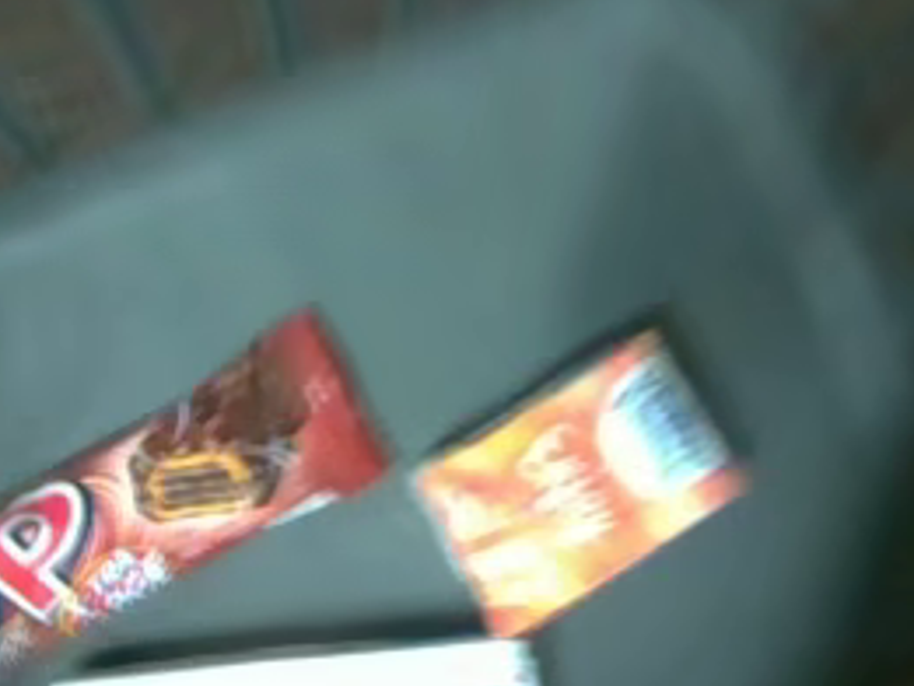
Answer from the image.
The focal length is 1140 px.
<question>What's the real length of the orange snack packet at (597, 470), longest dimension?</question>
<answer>around 8 cm</answer>
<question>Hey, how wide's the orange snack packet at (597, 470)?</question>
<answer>5 cm</answer>
